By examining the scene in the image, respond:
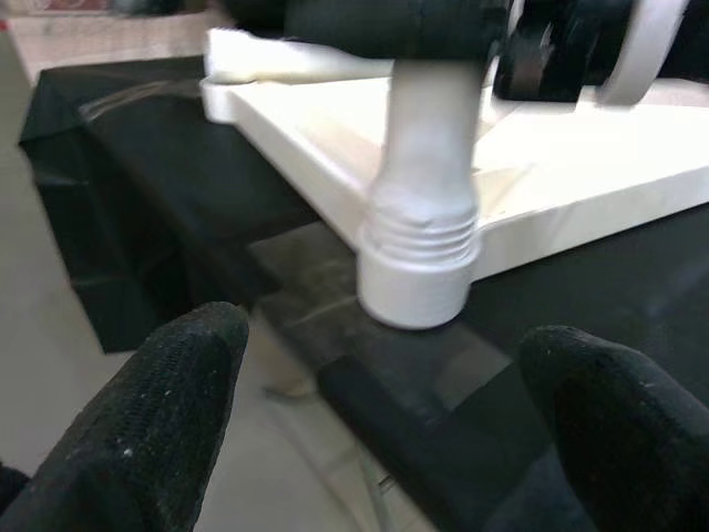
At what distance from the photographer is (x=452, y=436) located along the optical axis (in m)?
0.178

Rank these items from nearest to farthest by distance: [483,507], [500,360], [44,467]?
[44,467] → [483,507] → [500,360]

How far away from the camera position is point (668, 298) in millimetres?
257

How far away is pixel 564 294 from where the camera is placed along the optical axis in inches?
9.90

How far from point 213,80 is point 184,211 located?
190mm

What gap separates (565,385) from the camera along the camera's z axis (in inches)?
3.25

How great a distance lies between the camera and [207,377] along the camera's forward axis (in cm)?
7.7

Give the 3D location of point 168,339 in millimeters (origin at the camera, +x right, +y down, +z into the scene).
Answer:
(-32, 13, 77)

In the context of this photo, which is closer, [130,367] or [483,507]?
[130,367]

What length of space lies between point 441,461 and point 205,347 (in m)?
0.123

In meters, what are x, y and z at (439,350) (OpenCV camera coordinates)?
(0.039, 0.041, 0.213)

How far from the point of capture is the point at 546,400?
0.090 metres

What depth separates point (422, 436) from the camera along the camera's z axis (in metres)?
0.177

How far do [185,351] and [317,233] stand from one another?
0.218 meters

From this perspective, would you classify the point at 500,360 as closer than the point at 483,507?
No

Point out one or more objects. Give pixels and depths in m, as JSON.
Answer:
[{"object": "socket", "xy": [417, 265], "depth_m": 0.206}]

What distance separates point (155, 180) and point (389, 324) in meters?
0.223

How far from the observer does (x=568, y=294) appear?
252mm
